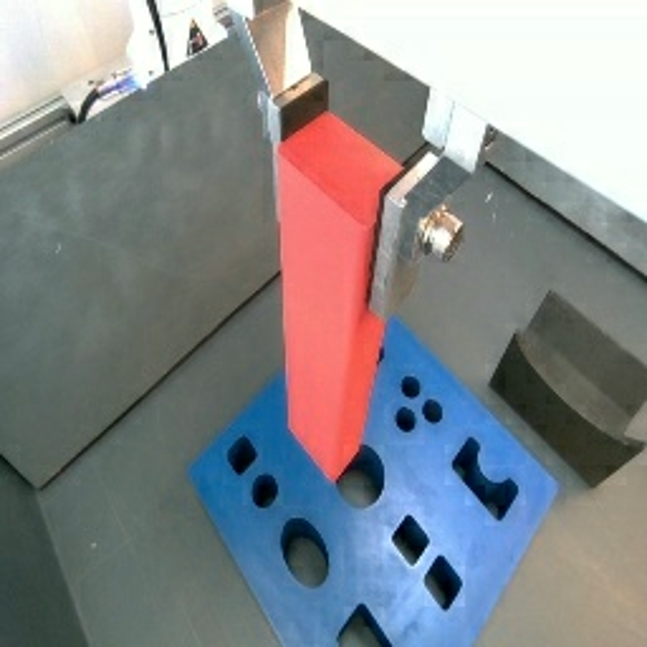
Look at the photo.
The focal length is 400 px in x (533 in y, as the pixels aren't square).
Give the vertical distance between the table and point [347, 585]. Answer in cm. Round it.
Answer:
5 centimeters.
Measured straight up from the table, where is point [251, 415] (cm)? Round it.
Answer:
5 centimeters.
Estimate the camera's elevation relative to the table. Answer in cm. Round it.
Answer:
38 centimeters.
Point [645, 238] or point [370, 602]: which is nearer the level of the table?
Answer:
Point [645, 238].
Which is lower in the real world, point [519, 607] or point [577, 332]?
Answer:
Point [519, 607].
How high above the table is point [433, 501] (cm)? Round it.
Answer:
5 centimeters.
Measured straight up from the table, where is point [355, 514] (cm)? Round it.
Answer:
5 centimeters.
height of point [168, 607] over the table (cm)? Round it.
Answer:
0 centimeters.
